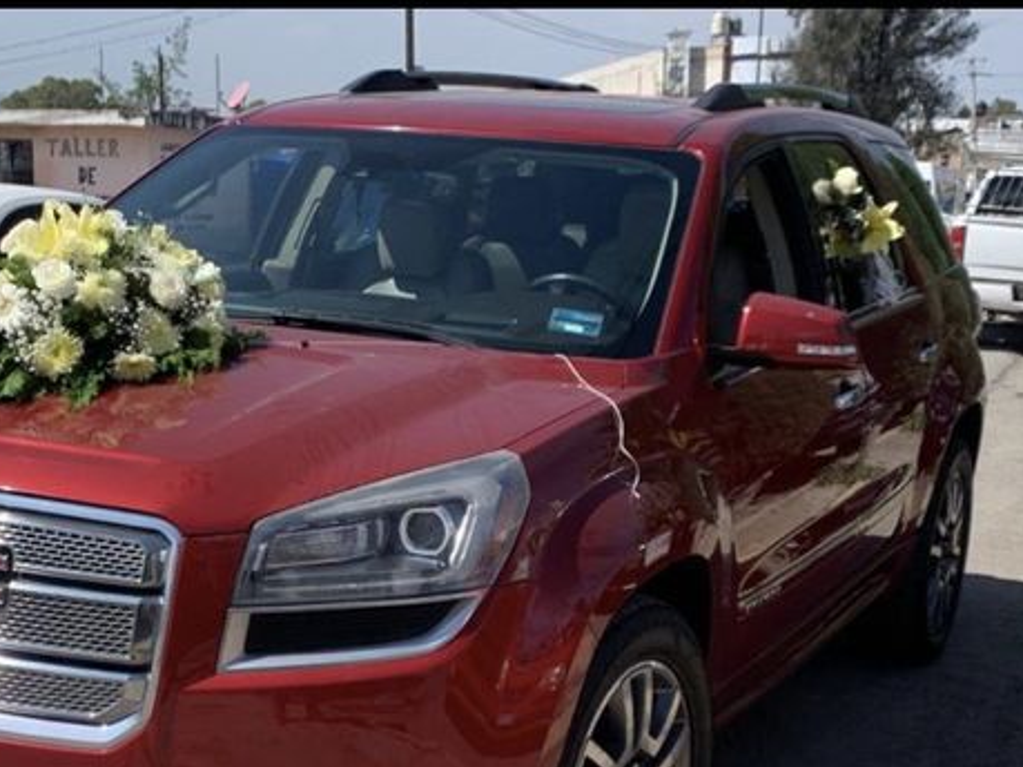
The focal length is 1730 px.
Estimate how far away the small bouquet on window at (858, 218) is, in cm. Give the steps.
Edges: (850, 165), (850, 260)
Actual size ≈ 28.6 cm
Apparent size = 260 − 165 = 95 px
Depth = focal length × actual size ÷ apparent size = 1730 × 28.6 ÷ 95 = 520.8 cm
